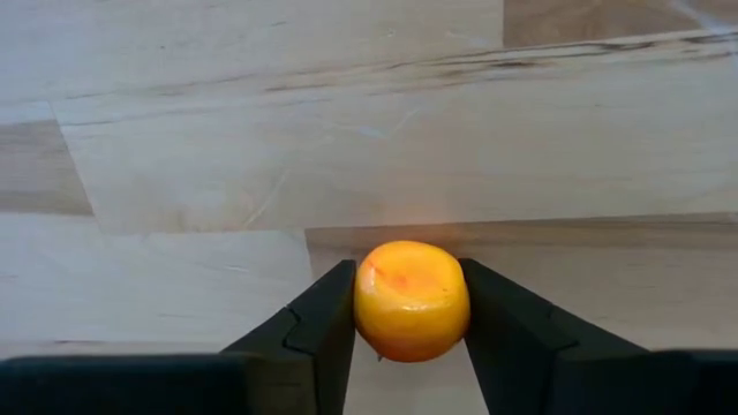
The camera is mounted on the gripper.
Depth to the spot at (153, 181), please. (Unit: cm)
11.4 centimetres.
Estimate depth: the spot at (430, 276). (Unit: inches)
3.5 inches or so.
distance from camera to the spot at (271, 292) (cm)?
That's 12.2 centimetres.
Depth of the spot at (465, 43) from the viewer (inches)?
I'd say 3.4 inches.
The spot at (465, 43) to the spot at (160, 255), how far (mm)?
Estimated: 114 millimetres.
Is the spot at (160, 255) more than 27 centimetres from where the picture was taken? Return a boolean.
False
